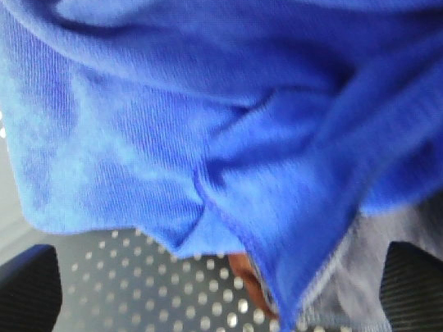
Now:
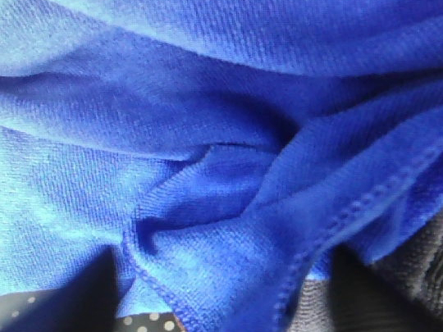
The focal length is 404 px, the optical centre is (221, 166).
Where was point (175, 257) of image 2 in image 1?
[241, 188]
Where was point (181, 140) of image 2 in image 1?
[250, 82]
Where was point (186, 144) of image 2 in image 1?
[254, 86]
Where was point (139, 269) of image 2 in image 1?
[208, 199]
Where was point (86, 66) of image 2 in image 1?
[167, 18]
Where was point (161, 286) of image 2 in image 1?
[228, 214]
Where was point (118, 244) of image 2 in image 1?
[187, 183]
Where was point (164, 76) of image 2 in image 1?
[237, 25]
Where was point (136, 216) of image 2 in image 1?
[206, 155]
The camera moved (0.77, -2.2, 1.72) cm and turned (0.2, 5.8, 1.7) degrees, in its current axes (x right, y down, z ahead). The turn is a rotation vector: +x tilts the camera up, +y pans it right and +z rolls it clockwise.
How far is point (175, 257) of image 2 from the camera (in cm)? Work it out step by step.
Match in image 1: (241, 188)
Lens distortion: small
Without the rotation = (241, 188) rotated by (-0.2, -5.8, -1.7) degrees = (201, 189)
Parallax in y = 189 - 257 = -68 px
Pixels from centre = 189 - 166 = 23 px
Depth = (focal length * move down - pixels from centre * move ahead) / parallax = (404 * (-2.2) - 23 * 1.72) / (-68) = (-888.8 - 39.56) / (-68) = -928.36 / (-68) = 13.7 cm
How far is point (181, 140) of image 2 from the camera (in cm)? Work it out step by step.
Match in image 1: (250, 82)
Lens distortion: small
Without the rotation = (250, 82) rotated by (-0.2, -5.8, -1.7) degrees = (207, 83)
Parallax in y = 83 - 140 = -57 px
Pixels from centre = 83 - 166 = -83 px
Depth = (focal length * move down - pixels from centre * move ahead) / parallax = (404 * (-2.2) - (-83) * 1.72) / (-57) = (-888.8 - (-142.76)) / (-57) = -746.04 / (-57) = 13.1 cm
